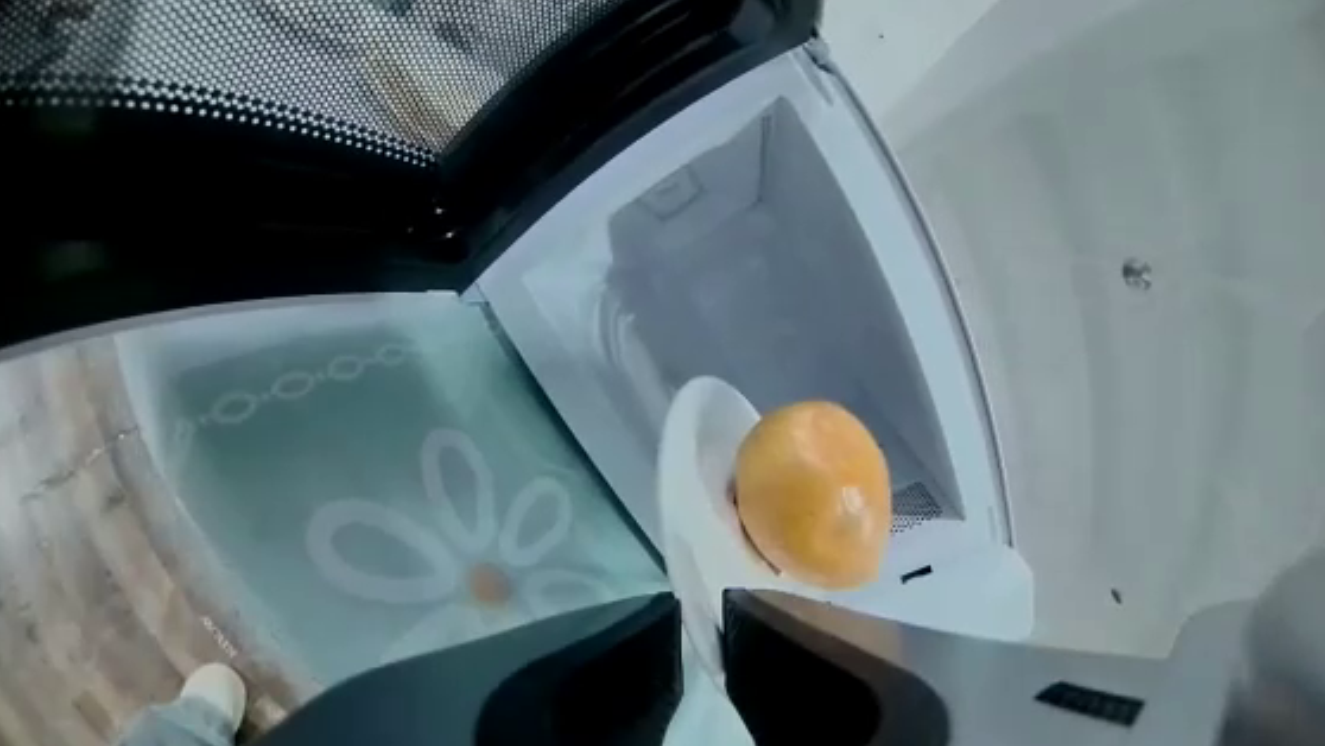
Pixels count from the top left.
need width of the food at pixel <813, 473>
Measure in centimeters. Write numbers in words.
=> Five centimetres
Tell me the distance from the viewpoint to the food at pixel <813, 473>. Measure in centimeters. Write numbers in words.
=> Eleven centimetres
